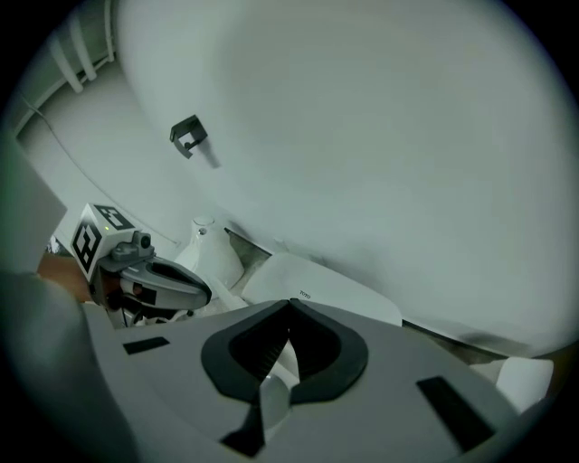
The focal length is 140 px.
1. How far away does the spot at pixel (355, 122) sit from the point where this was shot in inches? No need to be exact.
7 in
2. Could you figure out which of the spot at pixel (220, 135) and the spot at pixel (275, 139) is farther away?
the spot at pixel (220, 135)
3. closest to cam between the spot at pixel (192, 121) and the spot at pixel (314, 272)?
the spot at pixel (314, 272)
